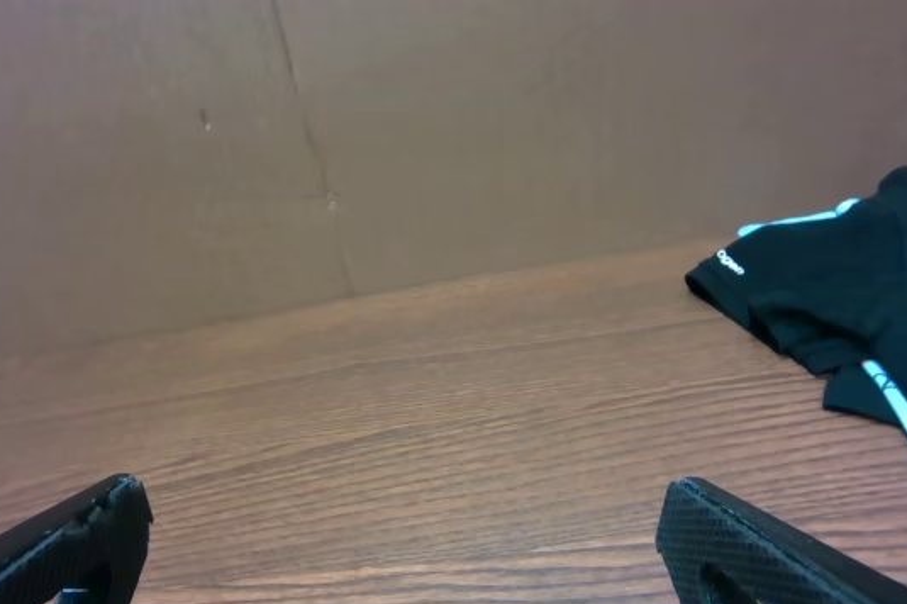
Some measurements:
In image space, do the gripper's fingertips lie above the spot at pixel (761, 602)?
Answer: Yes.
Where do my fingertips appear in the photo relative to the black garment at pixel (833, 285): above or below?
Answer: In the photo, the fingertips are below the black garment at pixel (833, 285).
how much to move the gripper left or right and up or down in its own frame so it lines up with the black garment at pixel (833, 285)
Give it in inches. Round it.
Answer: You'd move 12 inches to the right and 3 inches down.
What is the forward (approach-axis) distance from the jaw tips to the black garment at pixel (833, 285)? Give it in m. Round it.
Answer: Something like 0.29 metres.
